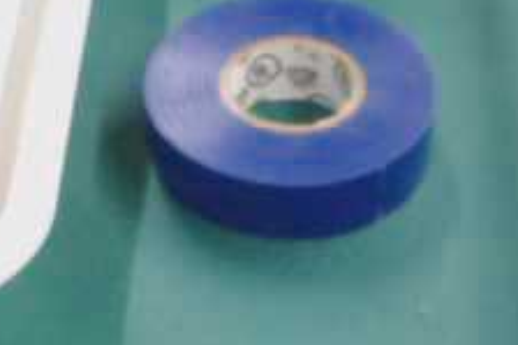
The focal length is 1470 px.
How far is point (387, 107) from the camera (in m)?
0.372
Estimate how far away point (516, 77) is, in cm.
41.0
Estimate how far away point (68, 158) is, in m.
0.377
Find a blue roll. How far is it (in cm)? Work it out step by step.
Pixel: (287, 98)
Edges: (146, 115), (433, 115)
Size in the image = 433 - 146 = 287 px
Physical size: about 7.2 cm
Depth = focal length * physical size / size in the image = 1470 * 7.2 / 287 = 36.9 cm
